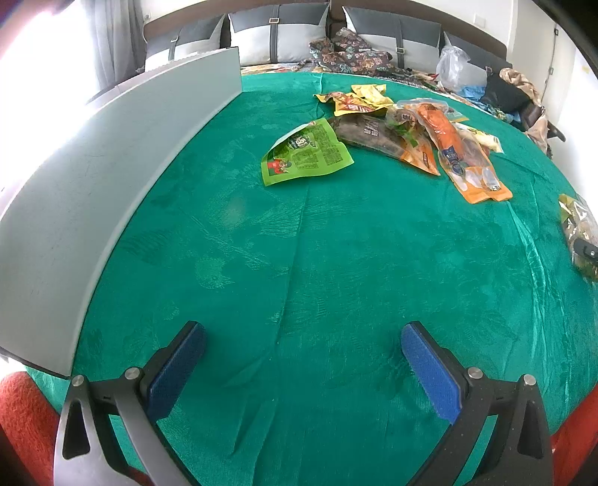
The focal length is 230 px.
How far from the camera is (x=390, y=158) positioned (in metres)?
0.197

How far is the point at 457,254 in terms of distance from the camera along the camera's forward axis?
136 millimetres

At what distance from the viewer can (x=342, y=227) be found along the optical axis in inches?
5.83

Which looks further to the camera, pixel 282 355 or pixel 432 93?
pixel 432 93

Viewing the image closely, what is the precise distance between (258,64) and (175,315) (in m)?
1.326

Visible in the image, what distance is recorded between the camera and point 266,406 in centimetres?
9.0

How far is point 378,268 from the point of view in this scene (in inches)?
5.14

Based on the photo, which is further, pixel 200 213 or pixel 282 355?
pixel 200 213

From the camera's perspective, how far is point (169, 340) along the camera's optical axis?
0.348ft

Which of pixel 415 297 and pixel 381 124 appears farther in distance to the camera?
pixel 381 124

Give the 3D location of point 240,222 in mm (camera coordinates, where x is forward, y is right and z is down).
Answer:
(151, -42, -24)

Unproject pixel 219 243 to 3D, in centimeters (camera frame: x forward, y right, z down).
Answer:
(14.2, -5.3, -0.9)

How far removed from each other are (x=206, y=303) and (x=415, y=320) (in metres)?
0.116

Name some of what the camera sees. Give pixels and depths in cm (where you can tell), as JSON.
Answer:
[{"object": "grey board", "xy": [93, 186]}, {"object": "green packet", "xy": [305, 153], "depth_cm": 17.6}]

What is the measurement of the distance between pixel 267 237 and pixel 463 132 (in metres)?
0.281

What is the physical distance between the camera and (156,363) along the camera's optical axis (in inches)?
2.71

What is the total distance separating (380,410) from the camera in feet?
0.287

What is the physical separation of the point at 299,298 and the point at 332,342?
1.14 inches
